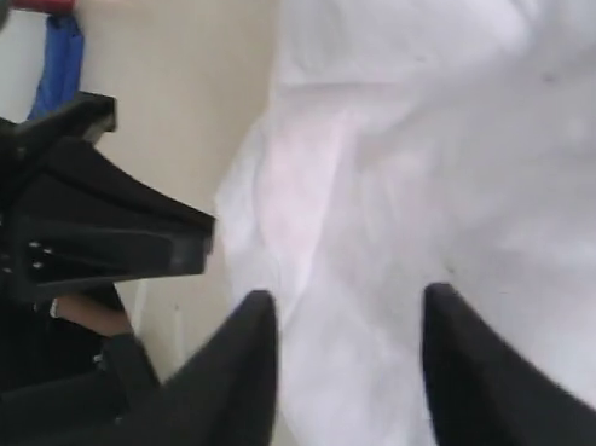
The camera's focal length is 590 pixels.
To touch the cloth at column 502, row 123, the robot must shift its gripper 0.058 m to the right, 0.014 m up and 0.109 m forward.
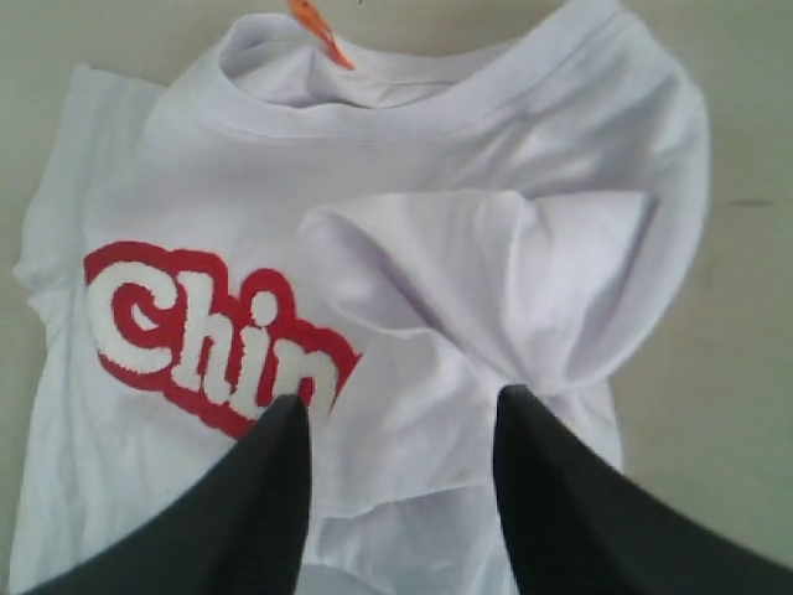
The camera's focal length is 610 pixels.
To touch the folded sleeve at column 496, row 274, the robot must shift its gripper 0.028 m to the right, 0.012 m up and 0.061 m forward.
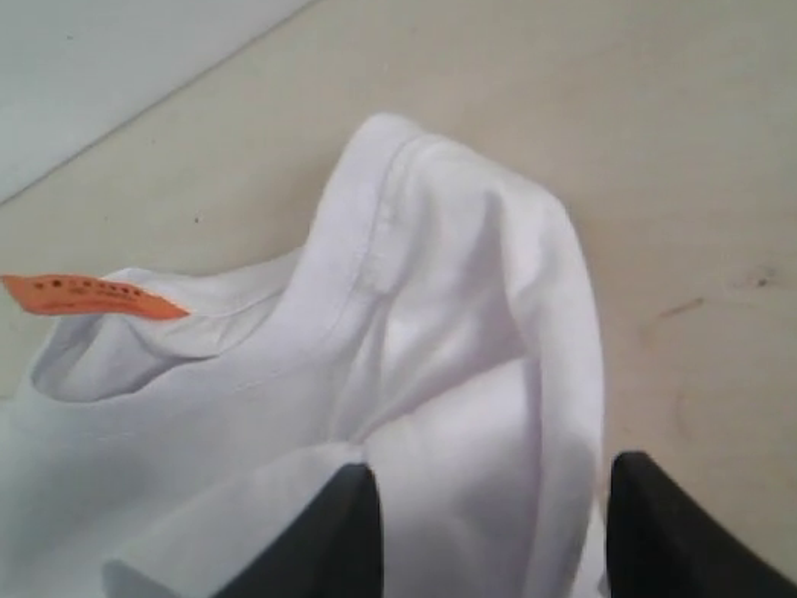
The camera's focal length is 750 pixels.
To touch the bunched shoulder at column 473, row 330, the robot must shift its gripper 0.004 m to the left, 0.012 m up and 0.053 m forward.
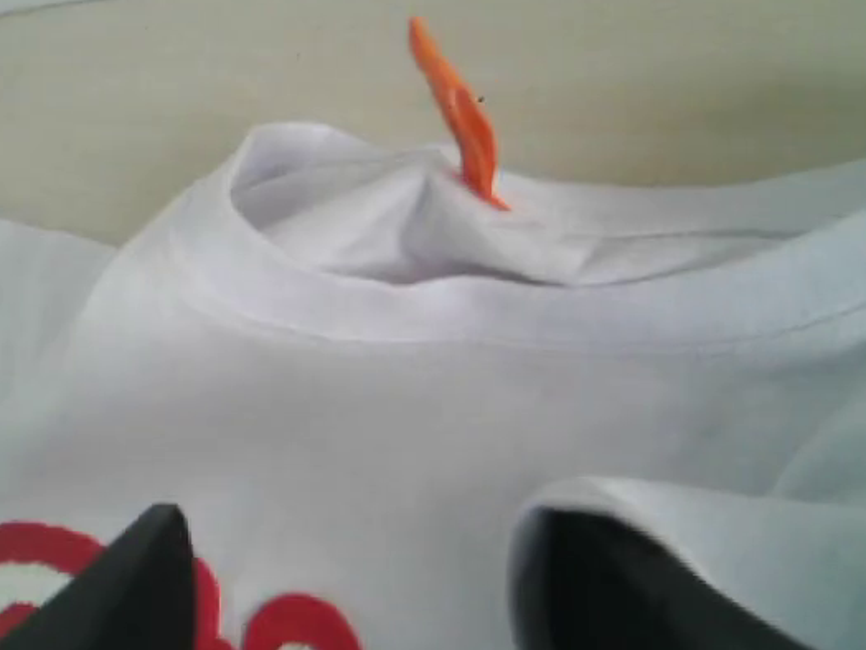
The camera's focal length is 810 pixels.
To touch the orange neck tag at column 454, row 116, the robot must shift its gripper 0.016 m to the right, 0.060 m up and 0.051 m forward.
